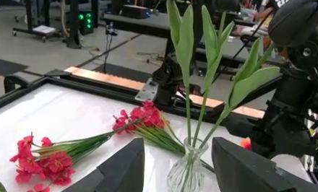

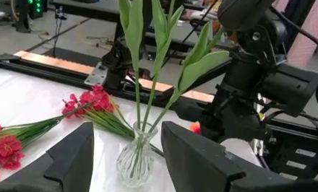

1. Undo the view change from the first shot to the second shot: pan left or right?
left
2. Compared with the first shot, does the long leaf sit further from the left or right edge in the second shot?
right
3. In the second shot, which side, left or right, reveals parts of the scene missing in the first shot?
right
